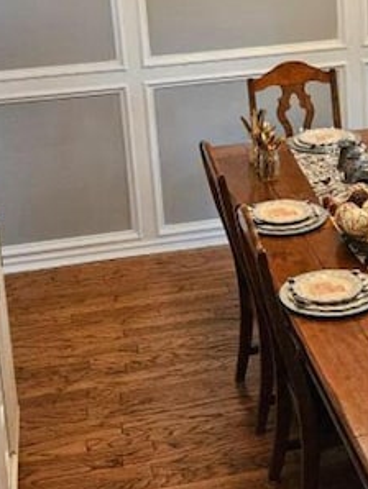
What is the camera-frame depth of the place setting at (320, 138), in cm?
447.3
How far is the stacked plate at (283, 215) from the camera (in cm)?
367.6
